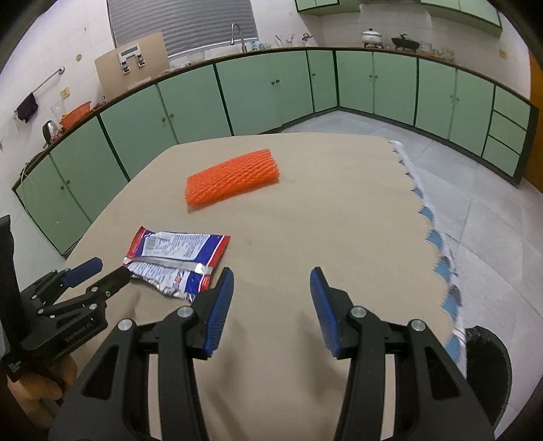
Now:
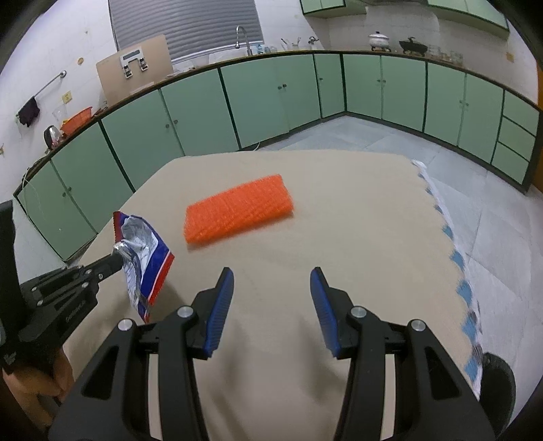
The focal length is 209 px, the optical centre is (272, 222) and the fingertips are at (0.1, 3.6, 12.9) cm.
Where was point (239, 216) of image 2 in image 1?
[233, 181]
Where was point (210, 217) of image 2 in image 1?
[208, 183]
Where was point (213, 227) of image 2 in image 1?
[211, 190]
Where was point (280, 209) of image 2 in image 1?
[268, 175]
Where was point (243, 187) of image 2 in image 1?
[236, 159]
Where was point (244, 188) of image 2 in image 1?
[237, 160]
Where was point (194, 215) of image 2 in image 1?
[193, 183]
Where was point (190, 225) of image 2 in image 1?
[191, 190]
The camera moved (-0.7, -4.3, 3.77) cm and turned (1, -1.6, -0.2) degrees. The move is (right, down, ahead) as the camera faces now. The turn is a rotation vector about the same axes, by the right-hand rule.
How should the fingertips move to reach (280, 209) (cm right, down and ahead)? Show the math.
Same point in image 1: (268, 175)
Lens distortion: small
With the camera's turn undone = (268, 175) rotated by (-1, 1.6, 0.2) degrees = (274, 179)
Shift in y = 179 − 209 = -30 px
Pixels from centre = 179 − 222 = -43 px
Depth = (focal length × move down − pixels from centre × move ahead) / shift = (209 × (-4.3) − (-43) × 3.77) / (-30) = (-898.7 − (-162.11)) / (-30) = -736.59 / (-30) = 24.6 cm
Right of the camera = (x − centre x) × depth / focal length = (280 − 272) × 24.6 / 209 = 0.9 cm
Down from the camera = (y − centre y) × depth / focal length = (209 − 222) × 24.6 / 209 = -1.5 cm
Offset = (right, down, depth) − fingertips = (0.9, -1.5, 24.6) − (0.1, 3.6, 12.9) = (0.8, -5.1, 11.7) cm
Between the fingers? no
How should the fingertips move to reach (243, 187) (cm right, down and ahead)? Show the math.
Same point in image 1: (236, 159)
Lens distortion: too large to triangulate
Depth by eye ≈ 25.9 cm
Right of the camera = (x − centre x) × depth / focal length = (243 − 272) × 25.9 / 209 = -3.6 cm
Down from the camera = (y − centre y) × depth / focal length = (187 − 222) × 25.9 / 209 = -4.3 cm
Offset = (right, down, depth) − fingertips = (-3.6, -4.3, 25.9) − (0.1, 3.6, 12.9) = (-3.7, -7.9, 13.0) cm
Between the fingers? no
